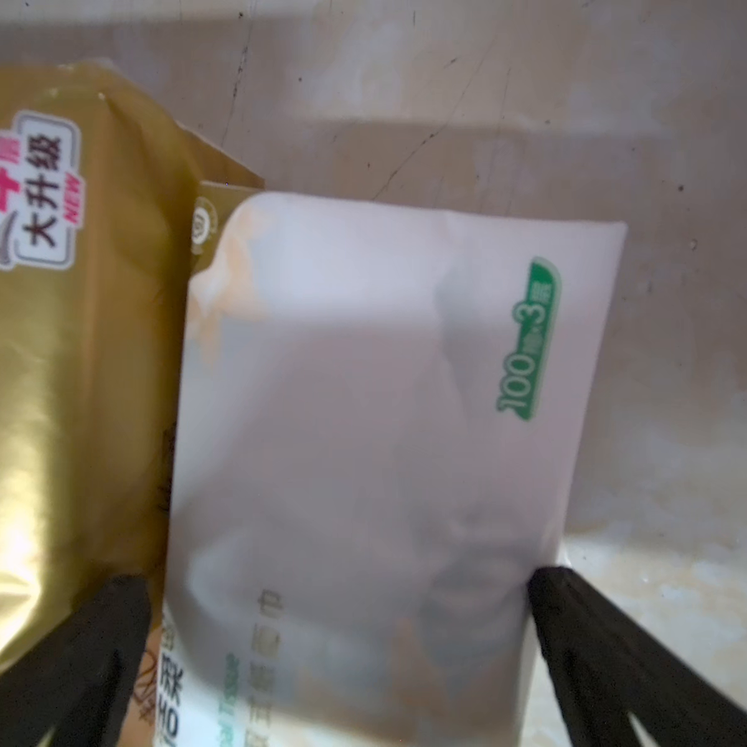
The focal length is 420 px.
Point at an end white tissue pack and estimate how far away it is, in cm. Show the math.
Position in the image: (392, 343)
Endpoints: (175, 466), (567, 497)
Size in the image = √((567 − 175)² + (497 − 466)²) = 393 px
Actual size ≈ 8.6 cm
Distance from the camera = focal length × actual size ÷ size in the image = 420 × 8.6 ÷ 393 = 9.2 cm
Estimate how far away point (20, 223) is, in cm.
7.8
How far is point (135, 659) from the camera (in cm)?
9.3
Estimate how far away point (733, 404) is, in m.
0.119
